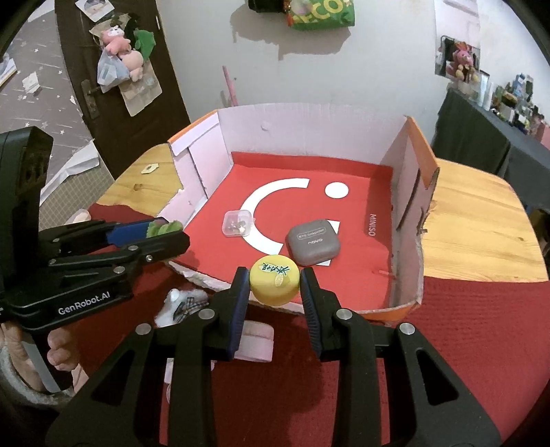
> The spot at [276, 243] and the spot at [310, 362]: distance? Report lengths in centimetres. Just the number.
13.2
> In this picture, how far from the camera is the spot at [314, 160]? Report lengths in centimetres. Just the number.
30.0
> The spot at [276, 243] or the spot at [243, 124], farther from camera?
spot at [243, 124]
